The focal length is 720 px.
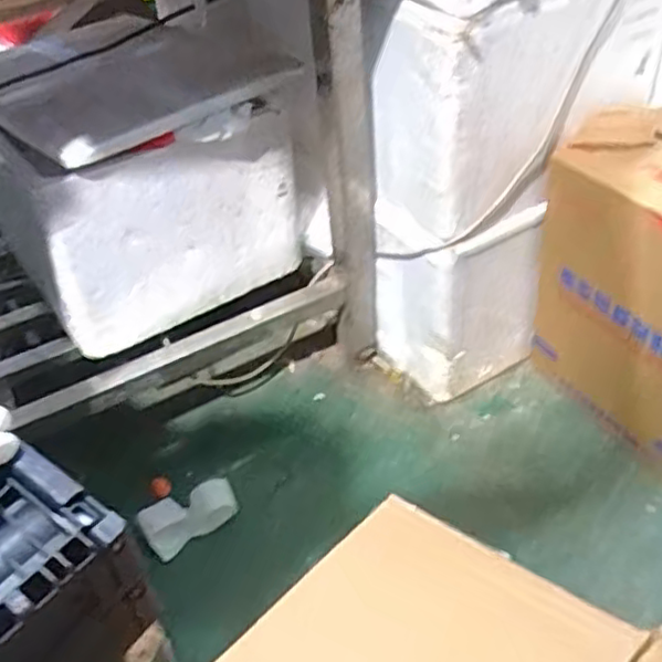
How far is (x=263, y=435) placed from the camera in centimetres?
119.3

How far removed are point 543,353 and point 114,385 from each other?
69.9 cm

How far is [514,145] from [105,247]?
0.571 metres

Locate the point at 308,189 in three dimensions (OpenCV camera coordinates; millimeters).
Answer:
(-37, -234, 1172)

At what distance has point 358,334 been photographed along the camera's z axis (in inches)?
50.24

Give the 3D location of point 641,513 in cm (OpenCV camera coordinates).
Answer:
(43.9, 25.7, 106.6)

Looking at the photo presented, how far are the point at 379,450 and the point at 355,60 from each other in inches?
23.50

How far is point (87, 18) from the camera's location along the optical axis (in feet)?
4.221

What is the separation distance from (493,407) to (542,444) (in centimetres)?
10.1

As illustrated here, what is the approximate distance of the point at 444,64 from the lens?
0.878 m

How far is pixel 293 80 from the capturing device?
107.8 centimetres

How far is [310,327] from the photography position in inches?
54.85

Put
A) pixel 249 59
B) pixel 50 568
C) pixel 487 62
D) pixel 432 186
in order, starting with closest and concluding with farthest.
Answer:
pixel 50 568
pixel 487 62
pixel 432 186
pixel 249 59

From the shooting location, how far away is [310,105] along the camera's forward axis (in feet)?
3.541

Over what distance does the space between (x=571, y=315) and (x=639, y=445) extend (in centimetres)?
21.1

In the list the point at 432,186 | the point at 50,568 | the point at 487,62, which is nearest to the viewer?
the point at 50,568

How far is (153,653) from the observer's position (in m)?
0.522

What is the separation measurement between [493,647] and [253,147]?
73.3 centimetres

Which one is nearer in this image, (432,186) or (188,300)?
(432,186)

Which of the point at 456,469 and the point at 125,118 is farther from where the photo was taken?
the point at 456,469

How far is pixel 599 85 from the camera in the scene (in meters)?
1.082

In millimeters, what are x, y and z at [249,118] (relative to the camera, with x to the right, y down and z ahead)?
(-114, -297, 981)

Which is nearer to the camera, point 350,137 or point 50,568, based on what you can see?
point 50,568
